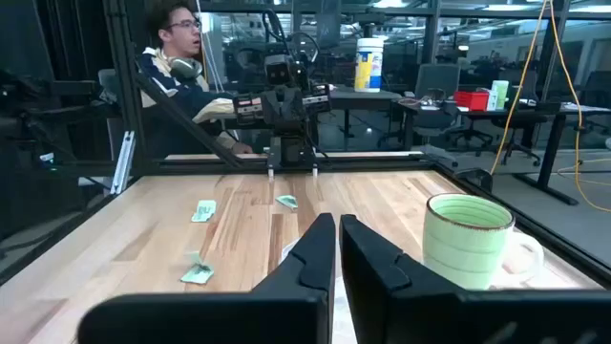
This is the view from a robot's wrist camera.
Operator: How far forward is the green mug located at (470, 234), measured from the fingertips along where the gripper points, in inches? Reply in plain English.
Robot: Around 6.6 inches forward.
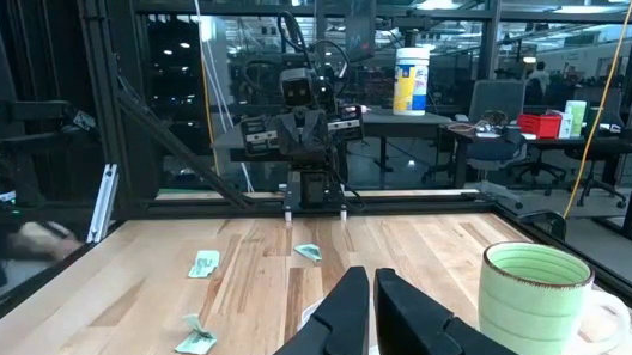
Operator: How far forward is the green mug located at (538, 298), measured from the fingertips along where the gripper points, in inches? Reply in plain English.
Robot: Around 6.6 inches forward.
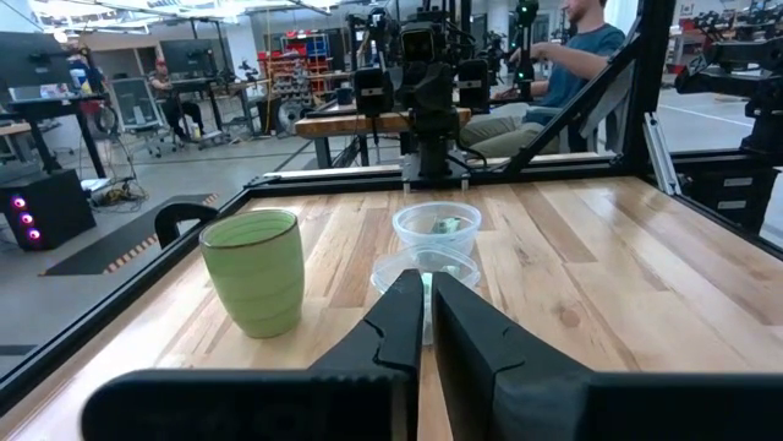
Operator: How far forward is the green cup located at (251, 246), measured from the fingertips along where the gripper points, in inches? Reply in plain English.
Robot: Around 8.0 inches forward.
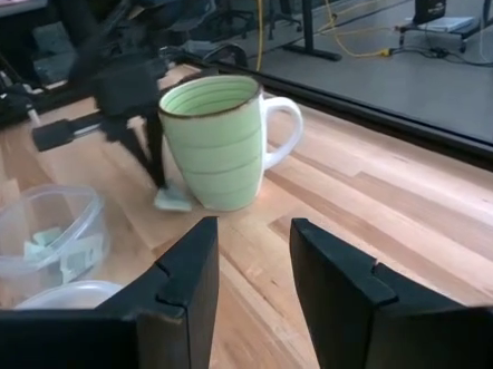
Operator: How far forward is the green mug located at (200, 136), measured from the fingertips along where the gripper points, in inches? Reply in plain English.
Robot: Around 7.2 inches forward.
